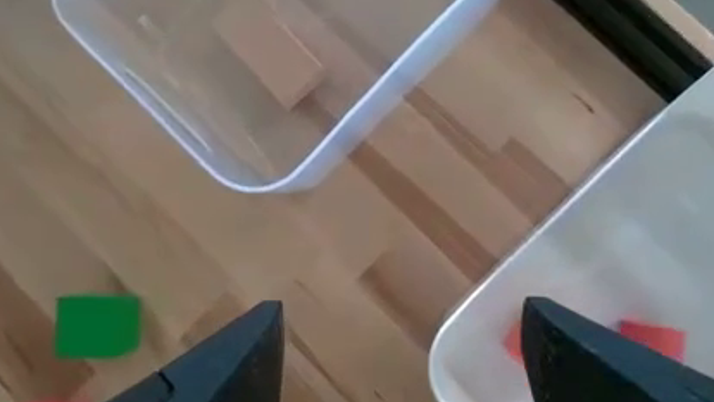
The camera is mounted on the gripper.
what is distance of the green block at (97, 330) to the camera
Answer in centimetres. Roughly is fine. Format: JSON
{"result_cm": 27}
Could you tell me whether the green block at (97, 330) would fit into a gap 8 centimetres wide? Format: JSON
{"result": true}
